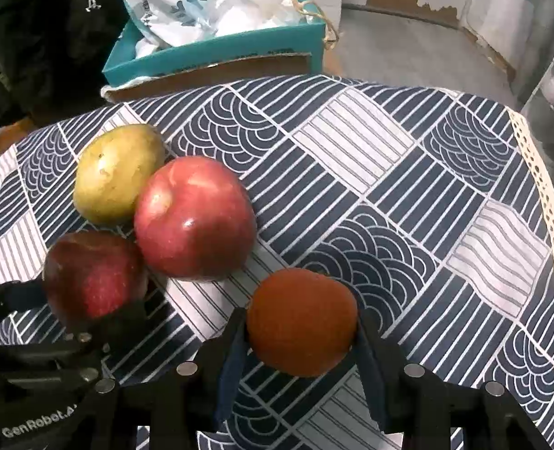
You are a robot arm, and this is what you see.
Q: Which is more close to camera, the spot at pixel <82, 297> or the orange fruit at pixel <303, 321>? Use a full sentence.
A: In this photo, of the spot at pixel <82, 297> and the orange fruit at pixel <303, 321>, the one closer to the camera is the orange fruit at pixel <303, 321>.
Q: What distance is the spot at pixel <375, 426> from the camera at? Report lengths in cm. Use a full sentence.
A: In this image, the depth of the spot at pixel <375, 426> is roughly 12.6 centimeters.
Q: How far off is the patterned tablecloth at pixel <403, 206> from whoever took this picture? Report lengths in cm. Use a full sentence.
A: In this image, the depth of the patterned tablecloth at pixel <403, 206> is roughly 18.7 centimeters.
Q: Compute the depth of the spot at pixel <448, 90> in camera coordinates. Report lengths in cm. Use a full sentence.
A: In this image, the depth of the spot at pixel <448, 90> is roughly 20.9 centimeters.
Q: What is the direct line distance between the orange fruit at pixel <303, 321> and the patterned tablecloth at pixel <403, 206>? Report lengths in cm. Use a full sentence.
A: A string stretched from the orange fruit at pixel <303, 321> to the patterned tablecloth at pixel <403, 206> would measure 13.2 centimeters.
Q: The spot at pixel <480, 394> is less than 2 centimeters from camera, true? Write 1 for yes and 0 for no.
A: 0
